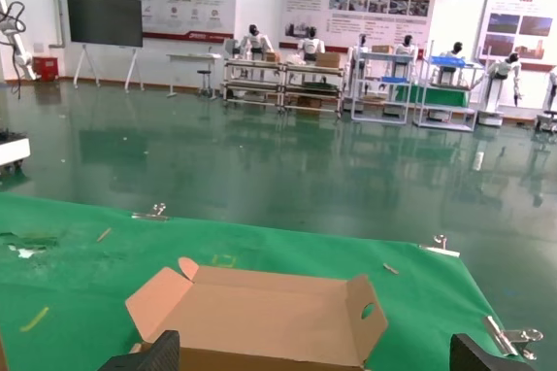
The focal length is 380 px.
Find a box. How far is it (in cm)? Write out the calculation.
Pixel: (272, 341)
Endpoints: (137, 328), (371, 351)
Size in pixels = √((371 - 137)² + (351 - 328)²) = 235 px
Actual size ≈ 25.1 cm
Depth = focal length · actual size / size in pixels = 380 · 25.1 / 235 = 40.6 cm
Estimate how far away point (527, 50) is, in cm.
529.1
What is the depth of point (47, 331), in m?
0.455
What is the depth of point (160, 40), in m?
5.935
